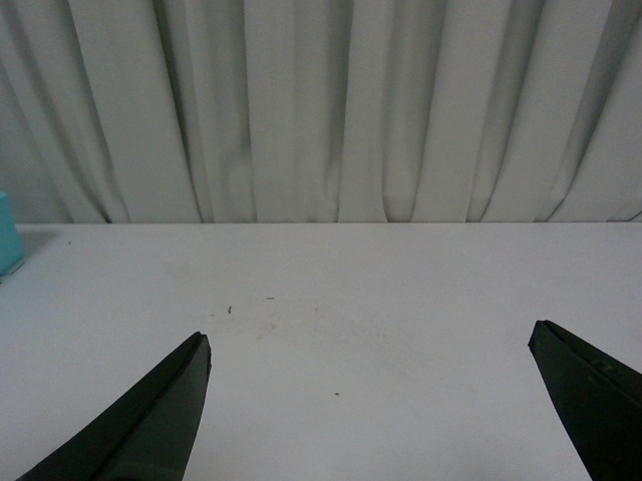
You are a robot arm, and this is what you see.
<question>Depth of point column 80, row 115 from the viewer, in inches? A rough figure will do.</question>
<answer>22 in.</answer>
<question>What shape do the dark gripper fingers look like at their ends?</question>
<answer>Pointed, tapering wedges</answer>
<question>Find the distance between the bin near column 8, row 235 and the camera. Give it in inches. A rough figure will do.</question>
<answer>22 in.</answer>
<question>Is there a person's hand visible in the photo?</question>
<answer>No, there isn't.</answer>
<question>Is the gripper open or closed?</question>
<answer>The gripper is open, with a wide gap between its two fingers.</answer>
<question>Please report the distance between the lens and point column 537, row 284. Give it in inches. A rough figure will do.</question>
<answer>22 in.</answer>
